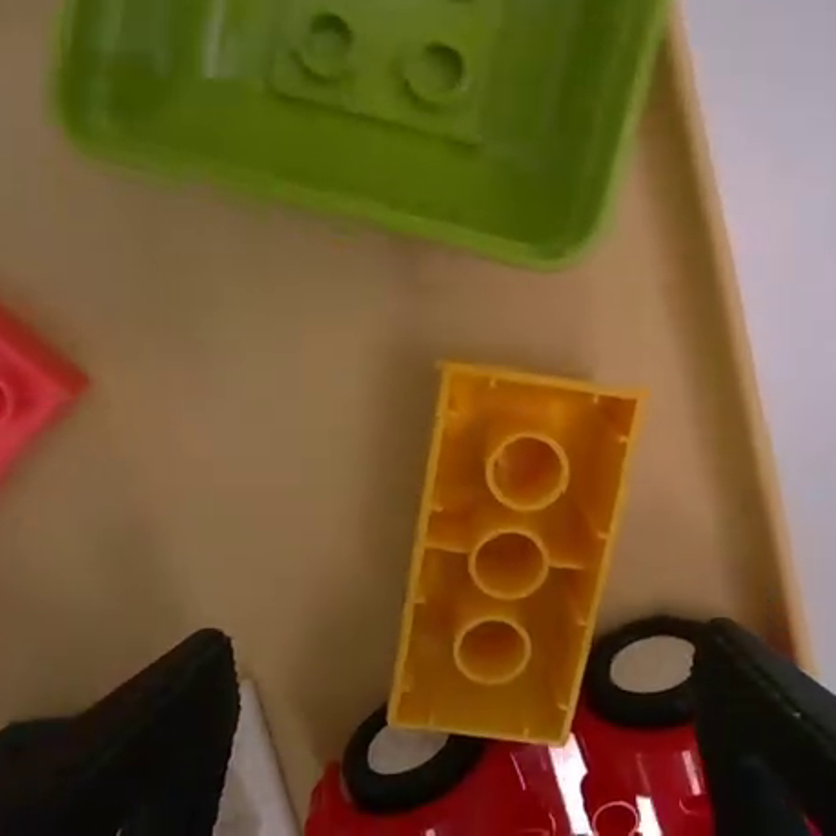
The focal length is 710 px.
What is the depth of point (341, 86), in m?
0.117
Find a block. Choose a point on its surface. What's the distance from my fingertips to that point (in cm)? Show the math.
Where the fingertips would meet: pixel (465, 663), depth ≈ 9.5 cm
Block: pixel (529, 448), depth ≈ 12.3 cm
Ahead = object depth − fingertip depth = 12.3 − 9.5 = 2.8 cm
Right of the fingertips ≈ 1.1 cm
Down from the fingertips ≈ -2.7 cm
Distance = √(ahead² + right² + down²) = √(2.8² + 1.1² + (-2.7)²) = 4.0 cm
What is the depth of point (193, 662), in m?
0.081
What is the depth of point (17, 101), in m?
0.124
